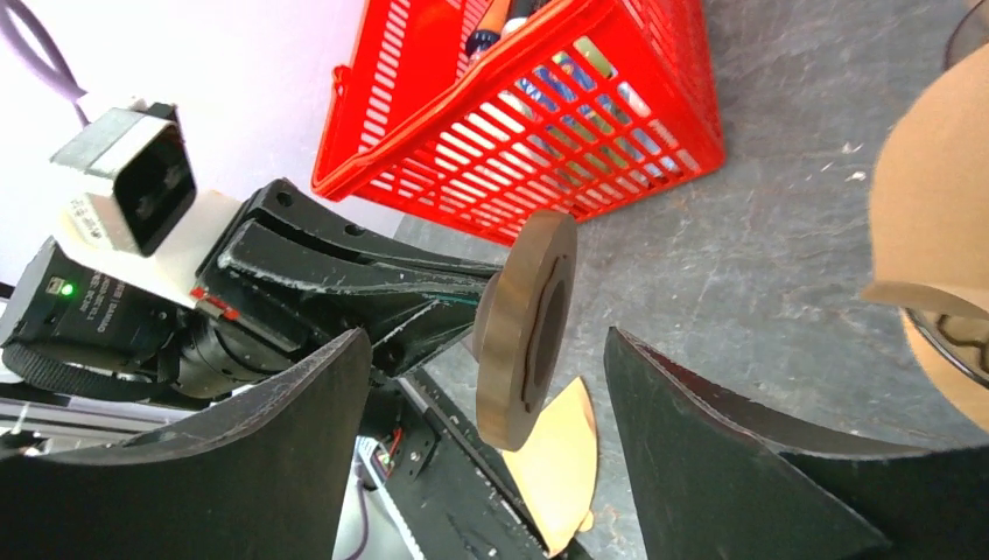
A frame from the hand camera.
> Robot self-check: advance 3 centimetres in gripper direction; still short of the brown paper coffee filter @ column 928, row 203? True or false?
False.
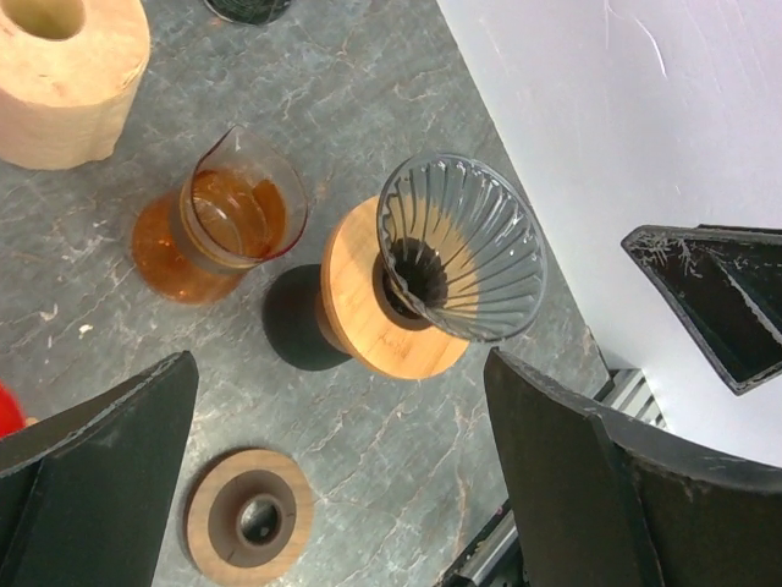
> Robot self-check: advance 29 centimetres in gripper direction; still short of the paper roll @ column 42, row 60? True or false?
False.
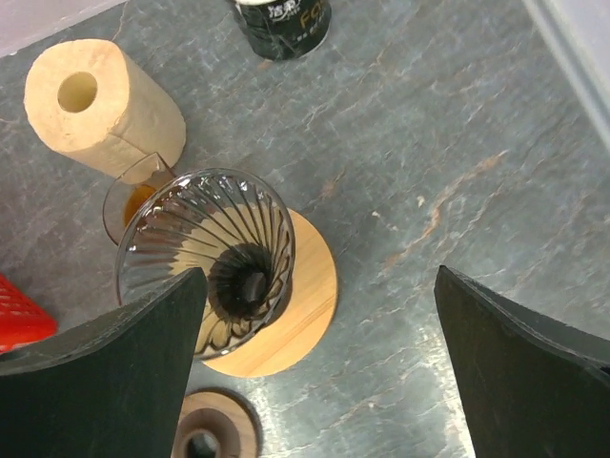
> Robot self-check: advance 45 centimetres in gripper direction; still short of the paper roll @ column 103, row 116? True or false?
False.
